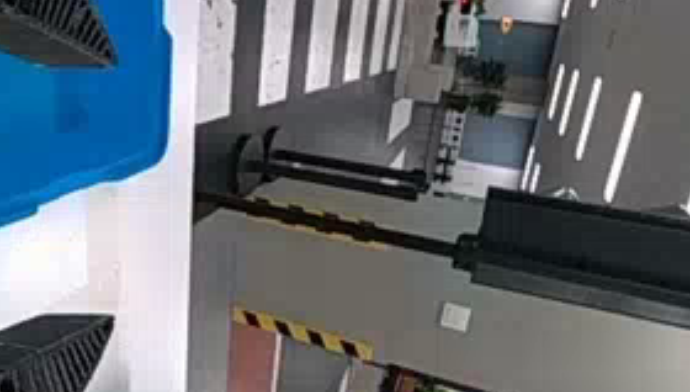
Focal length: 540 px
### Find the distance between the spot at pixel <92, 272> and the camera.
0.53 m

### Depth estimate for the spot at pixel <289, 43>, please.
2.99 m

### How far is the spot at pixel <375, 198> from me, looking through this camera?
2.96 m

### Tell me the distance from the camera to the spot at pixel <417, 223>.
2.75 m

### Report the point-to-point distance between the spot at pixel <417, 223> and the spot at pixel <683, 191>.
2.67 m

